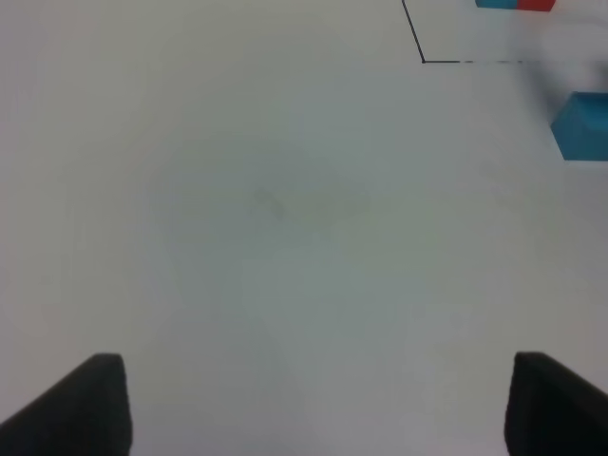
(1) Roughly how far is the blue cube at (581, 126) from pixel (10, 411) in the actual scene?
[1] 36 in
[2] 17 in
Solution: 2
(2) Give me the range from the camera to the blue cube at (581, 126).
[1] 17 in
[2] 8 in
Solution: 1
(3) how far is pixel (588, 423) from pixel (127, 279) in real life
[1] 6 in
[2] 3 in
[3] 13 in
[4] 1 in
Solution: 3
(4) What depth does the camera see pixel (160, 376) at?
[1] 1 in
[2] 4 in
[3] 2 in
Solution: 2
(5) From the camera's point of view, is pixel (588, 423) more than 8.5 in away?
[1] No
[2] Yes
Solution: 1
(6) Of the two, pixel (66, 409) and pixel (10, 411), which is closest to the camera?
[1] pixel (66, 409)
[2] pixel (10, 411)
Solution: 1
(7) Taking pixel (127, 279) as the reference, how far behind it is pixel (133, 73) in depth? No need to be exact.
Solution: 4 in
